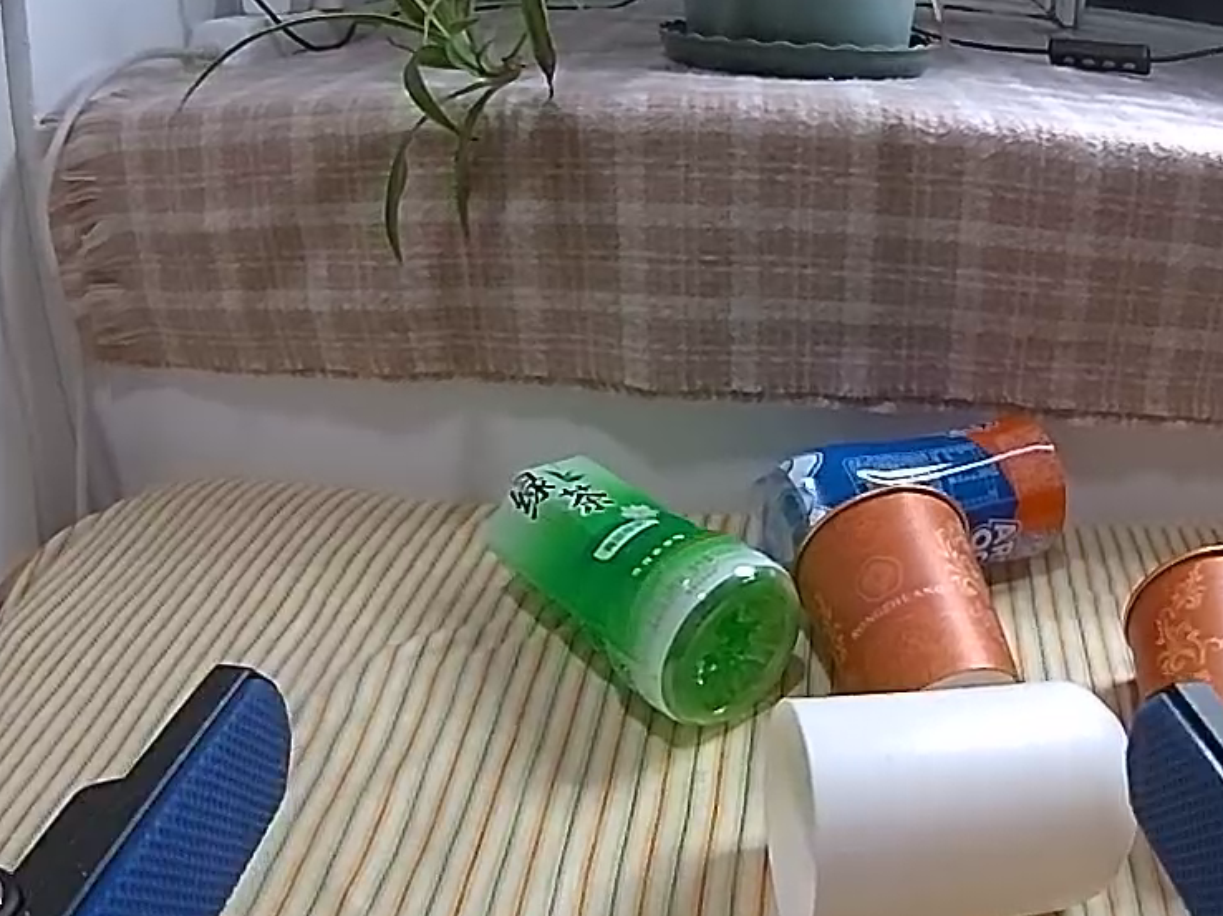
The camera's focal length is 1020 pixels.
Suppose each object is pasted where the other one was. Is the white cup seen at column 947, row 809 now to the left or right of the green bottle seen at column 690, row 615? Left
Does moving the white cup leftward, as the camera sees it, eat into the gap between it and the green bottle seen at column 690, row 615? Yes
